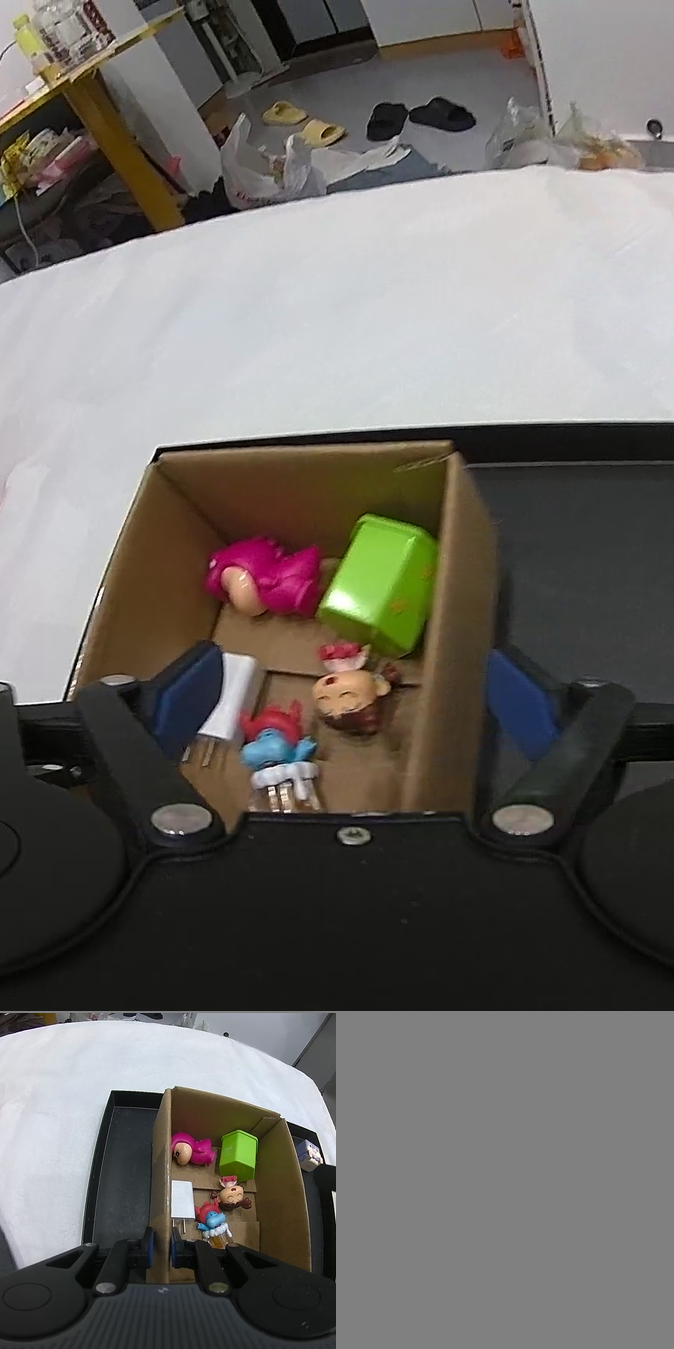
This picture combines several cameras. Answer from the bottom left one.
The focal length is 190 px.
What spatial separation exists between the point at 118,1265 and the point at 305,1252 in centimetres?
19.0

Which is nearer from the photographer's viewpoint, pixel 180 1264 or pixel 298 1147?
pixel 180 1264

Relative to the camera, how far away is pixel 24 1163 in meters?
0.24

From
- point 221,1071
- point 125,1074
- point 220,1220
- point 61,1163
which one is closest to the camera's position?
point 220,1220

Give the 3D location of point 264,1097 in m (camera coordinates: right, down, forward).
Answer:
(0.220, -0.191, 0.373)

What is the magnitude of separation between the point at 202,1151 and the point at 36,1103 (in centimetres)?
30.9

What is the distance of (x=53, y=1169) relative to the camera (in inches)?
9.47

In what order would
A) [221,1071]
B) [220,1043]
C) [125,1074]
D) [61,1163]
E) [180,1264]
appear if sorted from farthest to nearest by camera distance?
[220,1043] → [221,1071] → [125,1074] → [61,1163] → [180,1264]

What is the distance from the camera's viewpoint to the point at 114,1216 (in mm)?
230

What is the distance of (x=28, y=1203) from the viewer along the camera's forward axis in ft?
0.71

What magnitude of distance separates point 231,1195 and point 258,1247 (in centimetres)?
8.8

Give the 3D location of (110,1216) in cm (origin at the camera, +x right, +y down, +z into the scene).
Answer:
(-7.1, 4.4, 22.9)

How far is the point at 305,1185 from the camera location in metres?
0.30

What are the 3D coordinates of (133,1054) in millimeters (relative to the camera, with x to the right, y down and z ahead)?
(-76, -284, 359)

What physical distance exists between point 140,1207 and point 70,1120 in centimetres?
18.1

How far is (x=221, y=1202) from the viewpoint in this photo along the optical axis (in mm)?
236

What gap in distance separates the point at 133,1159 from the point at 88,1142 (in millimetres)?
73

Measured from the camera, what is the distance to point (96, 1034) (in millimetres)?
381

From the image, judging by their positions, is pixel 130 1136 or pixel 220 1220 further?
pixel 130 1136

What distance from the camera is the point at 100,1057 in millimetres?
344

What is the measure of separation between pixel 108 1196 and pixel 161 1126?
11.3 centimetres

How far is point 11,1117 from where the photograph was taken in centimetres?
26.2

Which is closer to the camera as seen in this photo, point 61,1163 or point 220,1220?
point 220,1220
